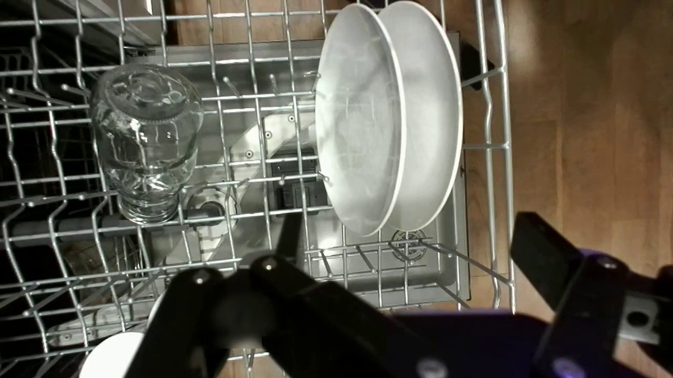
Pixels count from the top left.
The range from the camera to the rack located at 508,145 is 30.4 cm.
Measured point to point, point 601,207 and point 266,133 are 106.4 cm apart.
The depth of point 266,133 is 45.4 cm.
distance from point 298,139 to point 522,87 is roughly 84.9 cm
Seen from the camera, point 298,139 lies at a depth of 44.1 cm.
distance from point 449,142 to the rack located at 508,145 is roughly 6.2 cm
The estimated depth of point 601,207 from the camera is 110.3 cm.
